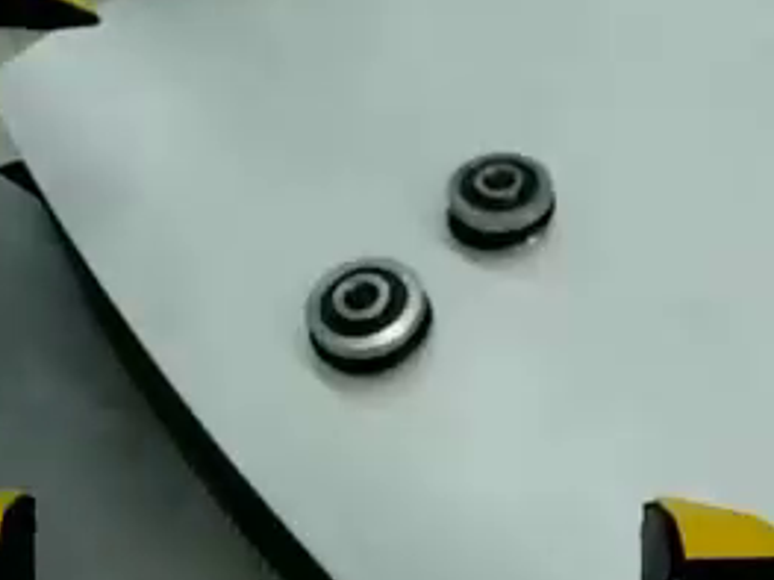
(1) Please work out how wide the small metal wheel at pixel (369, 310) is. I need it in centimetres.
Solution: 4.4 cm
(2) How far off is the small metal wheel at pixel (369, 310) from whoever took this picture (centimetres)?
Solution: 21.1 cm
